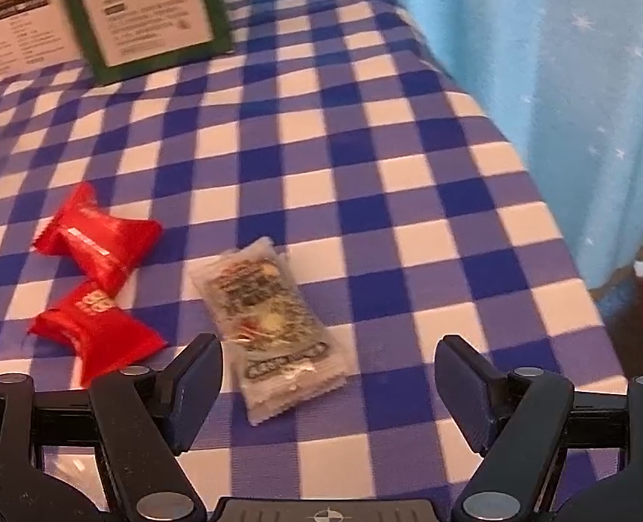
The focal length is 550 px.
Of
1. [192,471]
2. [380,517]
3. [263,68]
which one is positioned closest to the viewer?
[380,517]

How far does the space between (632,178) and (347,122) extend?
2.212 ft

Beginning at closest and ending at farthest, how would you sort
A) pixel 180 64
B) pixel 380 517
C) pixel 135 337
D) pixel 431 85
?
pixel 380 517
pixel 135 337
pixel 431 85
pixel 180 64

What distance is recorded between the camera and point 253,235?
0.979 ft

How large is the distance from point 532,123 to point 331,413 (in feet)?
2.308

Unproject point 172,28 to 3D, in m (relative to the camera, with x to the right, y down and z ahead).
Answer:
(-0.122, -0.186, 0.412)

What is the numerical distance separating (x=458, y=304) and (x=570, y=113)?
0.634 meters

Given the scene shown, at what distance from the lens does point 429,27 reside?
73.2 cm

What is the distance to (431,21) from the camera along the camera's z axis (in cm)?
72.6

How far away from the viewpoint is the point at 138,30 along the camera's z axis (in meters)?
0.408

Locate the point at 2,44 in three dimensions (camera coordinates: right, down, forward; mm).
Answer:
(-330, -216, 475)

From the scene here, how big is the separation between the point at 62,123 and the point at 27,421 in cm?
39.5

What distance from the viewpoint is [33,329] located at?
0.829 ft

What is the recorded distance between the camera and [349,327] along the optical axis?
252 millimetres

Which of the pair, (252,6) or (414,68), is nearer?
(414,68)

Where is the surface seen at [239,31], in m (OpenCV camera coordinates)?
(-0.074, -0.203, 0.465)

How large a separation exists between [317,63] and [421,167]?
0.465 feet

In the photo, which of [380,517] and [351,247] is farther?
[351,247]

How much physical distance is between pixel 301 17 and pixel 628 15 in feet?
1.499

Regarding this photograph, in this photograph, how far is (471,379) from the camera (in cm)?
10.3

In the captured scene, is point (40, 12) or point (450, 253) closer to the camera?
point (450, 253)

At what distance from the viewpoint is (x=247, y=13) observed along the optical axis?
0.494 meters

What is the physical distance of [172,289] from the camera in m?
0.281
